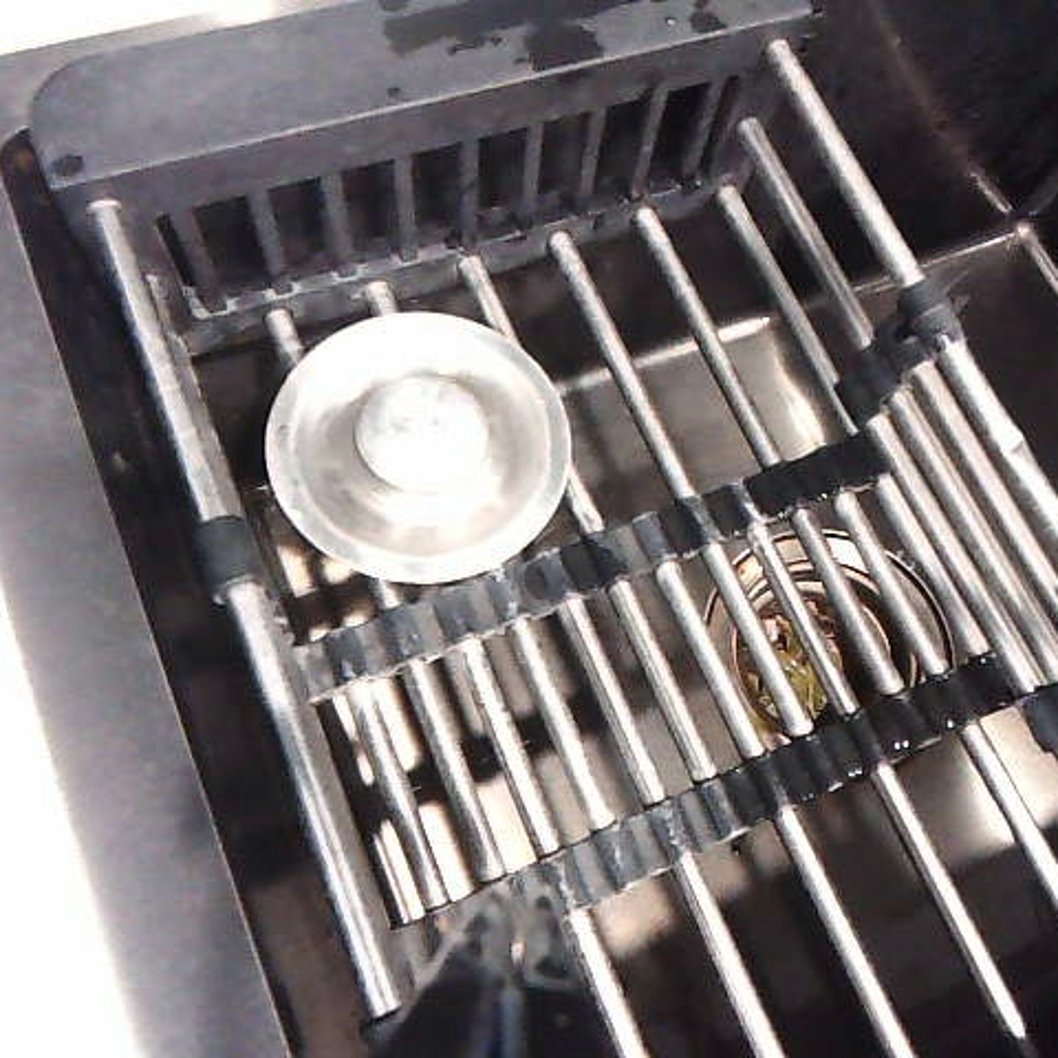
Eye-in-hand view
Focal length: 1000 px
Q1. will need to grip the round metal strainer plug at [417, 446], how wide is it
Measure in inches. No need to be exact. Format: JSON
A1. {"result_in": 3}

